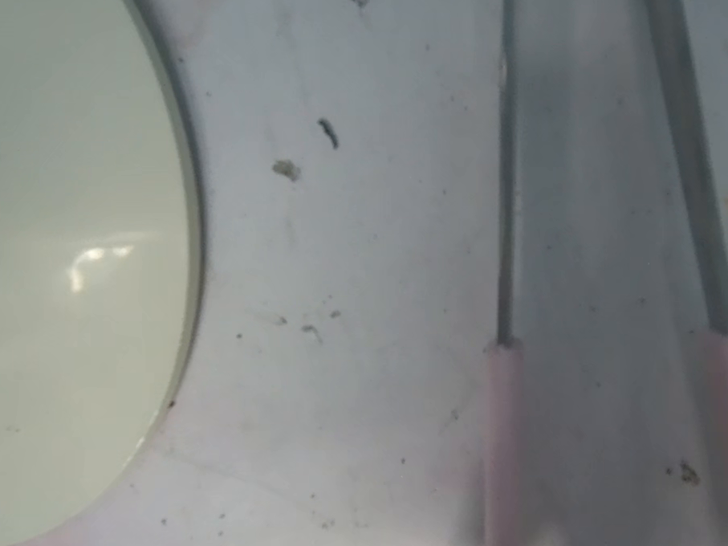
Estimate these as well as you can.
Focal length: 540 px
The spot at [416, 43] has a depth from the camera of 0.100 meters.
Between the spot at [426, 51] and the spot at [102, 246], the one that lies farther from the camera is the spot at [102, 246].
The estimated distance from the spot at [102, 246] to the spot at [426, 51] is 0.073 meters.
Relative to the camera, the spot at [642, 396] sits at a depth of 0.090 meters.
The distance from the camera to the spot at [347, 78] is 0.105 meters.
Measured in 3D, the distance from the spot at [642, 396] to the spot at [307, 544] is 0.076 meters.
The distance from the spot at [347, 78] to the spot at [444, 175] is 0.024 meters.
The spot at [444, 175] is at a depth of 0.100 meters.
